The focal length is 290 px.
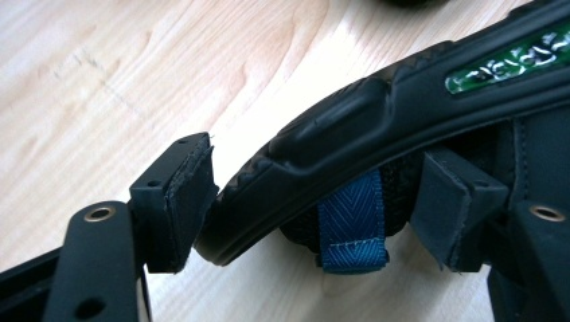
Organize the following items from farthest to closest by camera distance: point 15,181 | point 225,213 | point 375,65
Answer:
point 15,181 → point 375,65 → point 225,213

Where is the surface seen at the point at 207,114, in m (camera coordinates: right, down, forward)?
(-0.050, -0.030, 0.188)

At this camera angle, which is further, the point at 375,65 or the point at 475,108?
the point at 375,65

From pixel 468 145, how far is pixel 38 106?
287mm

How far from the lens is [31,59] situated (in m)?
0.252

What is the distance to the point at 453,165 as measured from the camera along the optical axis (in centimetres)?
7.6

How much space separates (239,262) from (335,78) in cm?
11.9

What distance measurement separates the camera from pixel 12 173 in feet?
0.665

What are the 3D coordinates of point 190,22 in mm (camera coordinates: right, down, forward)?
(-75, -110, 229)

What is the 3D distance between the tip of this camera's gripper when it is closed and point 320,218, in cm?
2.9

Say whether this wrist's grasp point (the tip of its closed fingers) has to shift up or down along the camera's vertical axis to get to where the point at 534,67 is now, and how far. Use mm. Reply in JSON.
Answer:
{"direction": "up", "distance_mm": 17}

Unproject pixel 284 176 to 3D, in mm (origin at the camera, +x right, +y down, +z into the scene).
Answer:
(0, 4, 82)

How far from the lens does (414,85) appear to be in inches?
2.85

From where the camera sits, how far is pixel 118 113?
0.205 meters

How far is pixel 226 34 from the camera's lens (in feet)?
0.704

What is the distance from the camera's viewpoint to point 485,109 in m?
0.070

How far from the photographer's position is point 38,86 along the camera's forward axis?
0.773 ft

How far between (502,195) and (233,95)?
6.20 inches

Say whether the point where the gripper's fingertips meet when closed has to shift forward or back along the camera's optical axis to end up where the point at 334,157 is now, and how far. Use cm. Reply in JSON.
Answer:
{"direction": "back", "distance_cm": 3.0}

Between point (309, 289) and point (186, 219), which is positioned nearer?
point (186, 219)

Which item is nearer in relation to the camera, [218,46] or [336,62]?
[336,62]

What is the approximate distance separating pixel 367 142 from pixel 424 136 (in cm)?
1.4

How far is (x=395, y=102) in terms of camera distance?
0.073 meters

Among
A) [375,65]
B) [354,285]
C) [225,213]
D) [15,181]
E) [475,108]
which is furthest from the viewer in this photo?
[15,181]

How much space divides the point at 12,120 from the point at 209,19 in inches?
6.76

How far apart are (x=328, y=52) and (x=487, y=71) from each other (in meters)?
0.130

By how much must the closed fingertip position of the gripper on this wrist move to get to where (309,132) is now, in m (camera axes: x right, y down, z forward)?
(0.002, -0.003, -0.030)
